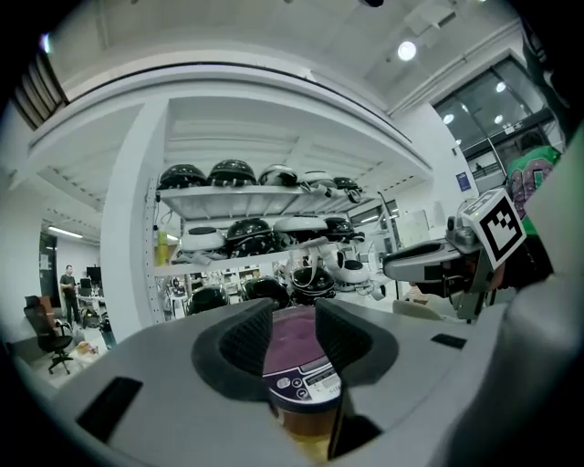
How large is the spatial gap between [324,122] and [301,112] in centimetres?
27.8

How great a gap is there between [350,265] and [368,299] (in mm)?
314

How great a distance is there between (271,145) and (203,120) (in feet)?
2.99

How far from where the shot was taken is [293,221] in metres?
0.88

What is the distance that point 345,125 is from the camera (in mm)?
1208

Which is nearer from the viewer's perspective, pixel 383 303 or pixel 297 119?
pixel 383 303

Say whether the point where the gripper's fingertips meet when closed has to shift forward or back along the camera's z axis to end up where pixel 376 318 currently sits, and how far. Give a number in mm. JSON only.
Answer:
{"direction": "back", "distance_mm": 44}

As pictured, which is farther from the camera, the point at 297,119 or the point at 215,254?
the point at 297,119

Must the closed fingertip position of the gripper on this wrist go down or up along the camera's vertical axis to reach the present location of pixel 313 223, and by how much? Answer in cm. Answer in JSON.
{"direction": "up", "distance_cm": 9.9}

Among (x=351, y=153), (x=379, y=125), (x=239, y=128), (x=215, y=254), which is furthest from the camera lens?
(x=351, y=153)

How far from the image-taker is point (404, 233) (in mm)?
3364

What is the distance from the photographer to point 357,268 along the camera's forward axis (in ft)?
3.53

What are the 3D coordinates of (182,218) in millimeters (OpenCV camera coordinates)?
(-971, -113, 1011)

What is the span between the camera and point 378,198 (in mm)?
1307

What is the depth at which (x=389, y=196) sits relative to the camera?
157.59 inches

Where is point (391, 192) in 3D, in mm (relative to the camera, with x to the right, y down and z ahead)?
(3226, -1263, 3884)

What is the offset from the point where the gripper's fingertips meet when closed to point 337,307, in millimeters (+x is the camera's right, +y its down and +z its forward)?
(25, 4, -16)

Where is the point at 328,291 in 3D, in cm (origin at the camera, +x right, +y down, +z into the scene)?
(24.2, 42.1, 90.4)

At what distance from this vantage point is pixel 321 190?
2.943ft

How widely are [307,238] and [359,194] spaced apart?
0.66 meters

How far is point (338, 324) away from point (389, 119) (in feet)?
18.43

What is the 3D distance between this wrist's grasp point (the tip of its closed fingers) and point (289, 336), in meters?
0.41

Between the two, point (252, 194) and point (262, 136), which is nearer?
point (252, 194)

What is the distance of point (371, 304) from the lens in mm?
949

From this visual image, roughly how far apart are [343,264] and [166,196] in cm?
115.7

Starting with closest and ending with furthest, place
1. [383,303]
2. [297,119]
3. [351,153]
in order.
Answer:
1. [383,303]
2. [297,119]
3. [351,153]

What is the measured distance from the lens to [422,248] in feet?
0.55
